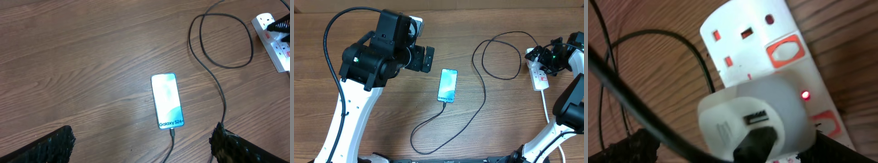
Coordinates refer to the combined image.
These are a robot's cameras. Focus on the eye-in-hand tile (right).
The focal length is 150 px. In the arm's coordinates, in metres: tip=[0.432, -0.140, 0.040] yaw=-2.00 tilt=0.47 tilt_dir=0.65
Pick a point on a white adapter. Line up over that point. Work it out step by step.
White adapter: pixel (741, 108)
Where the gripper would land: (731, 134)
Gap right in the image ~ 0.010 m
Gap up in the image ~ 0.024 m
Image right, in the arm's axes = (cos(yaw), sin(yaw)) = (cos(-2.00), sin(-2.00)) = (-0.416, -0.909)
Image up, in the arm's axes = (-sin(yaw), cos(yaw)) = (0.909, -0.416)
Move = gap right * image right + gap up * image up = 0.010 * (-0.416, -0.909) + 0.024 * (0.909, -0.416) = (0.018, -0.019) m
New position = tip + move = (0.432, -0.140) + (0.018, -0.019) = (0.450, -0.159) m
Length of the move = sqrt(0.018**2 + (-0.019)**2) = 0.026 m
Lined up before moving (within 0.02 m)? 0.026 >= 0.02, so no
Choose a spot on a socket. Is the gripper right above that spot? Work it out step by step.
Socket: pixel (747, 41)
Where the gripper would land: (731, 134)
Gap right in the image ~ 0.000 m
Gap up in the image ~ 0.060 m
Image right, in the arm's axes = (cos(yaw), sin(yaw)) = (cos(-2.00), sin(-2.00)) = (-0.416, -0.909)
Image up, in the arm's axes = (-sin(yaw), cos(yaw)) = (0.909, -0.416)
Move = gap right * image right + gap up * image up = 0.000 * (-0.416, -0.909) + 0.060 * (0.909, -0.416) = (0.055, -0.025) m
New position = tip + move = (0.432, -0.140) + (0.055, -0.025) = (0.487, -0.165) m
Length of the move = sqrt(0.055**2 + (-0.025)**2) = 0.060 m
Lined up (within 0.02 m)? 0.060 >= 0.02, so no
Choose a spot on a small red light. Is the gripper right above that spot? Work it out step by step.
Small red light: pixel (805, 94)
Where the gripper would land: (731, 134)
Gap right in the image ~ 0.041 m
Gap up in the image ~ 0.025 m
Image right, in the arm's axes = (cos(yaw), sin(yaw)) = (cos(-2.00), sin(-2.00)) = (-0.416, -0.909)
Image up, in the arm's axes = (-sin(yaw), cos(yaw)) = (0.909, -0.416)
Move = gap right * image right + gap up * image up = 0.041 * (-0.416, -0.909) + 0.025 * (0.909, -0.416) = (0.006, -0.048) m
New position = tip + move = (0.432, -0.140) + (0.006, -0.048) = (0.438, -0.188) m
Length of the move = sqrt(0.006**2 + (-0.048)**2) = 0.048 m
Lined up (within 0.02 m)? 0.048 >= 0.02, so no
